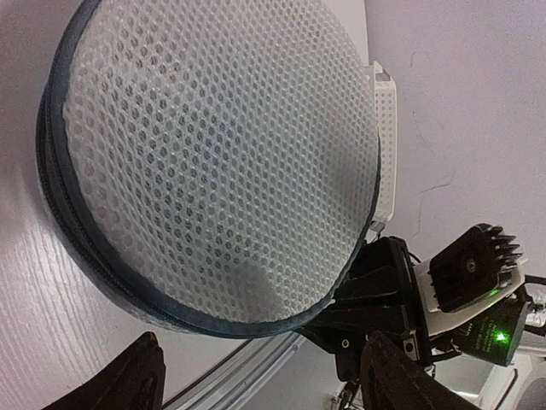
please estimate depth for pixel (390, 289)
[cm] 16.4 centimetres from the camera.
What's the camera's distance to pixel (158, 389)? [cm] 8.4 centimetres from the camera.
Which is closer: pixel (496, 259), pixel (494, 131)? pixel (496, 259)
Is pixel (164, 74) nearer to the camera than pixel (450, 20), or the other way round? Pixel (164, 74) is closer to the camera.
